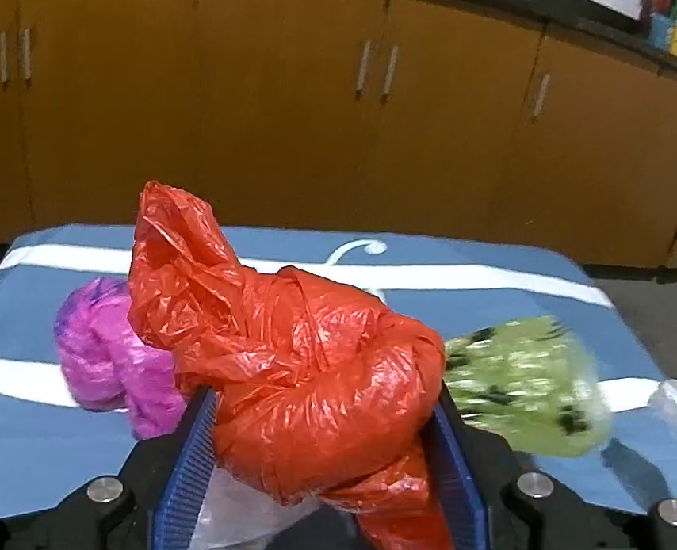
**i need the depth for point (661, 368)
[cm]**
115.0

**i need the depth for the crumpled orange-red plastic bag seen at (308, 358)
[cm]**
11.6

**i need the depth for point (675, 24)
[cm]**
128.7

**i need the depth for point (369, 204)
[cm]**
115.0

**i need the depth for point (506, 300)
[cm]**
39.7

